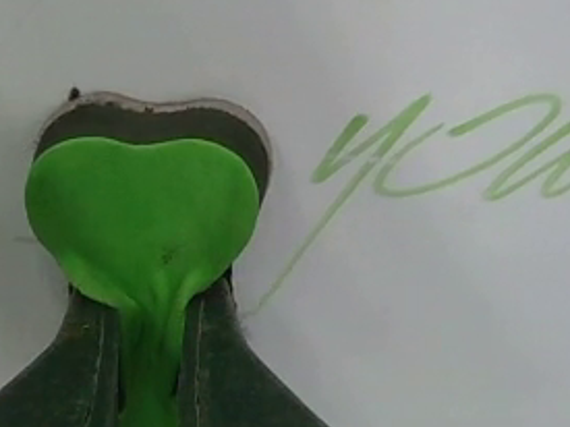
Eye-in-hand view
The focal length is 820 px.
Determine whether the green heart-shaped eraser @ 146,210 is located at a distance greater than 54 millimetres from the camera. Yep.
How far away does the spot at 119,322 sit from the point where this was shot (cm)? 11.3 centimetres.
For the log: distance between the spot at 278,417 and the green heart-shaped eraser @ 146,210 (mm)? 45 millimetres.
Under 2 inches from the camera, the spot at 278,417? Nope.
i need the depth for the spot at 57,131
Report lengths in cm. 12.6 centimetres.
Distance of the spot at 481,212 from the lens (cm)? 16.0 centimetres.
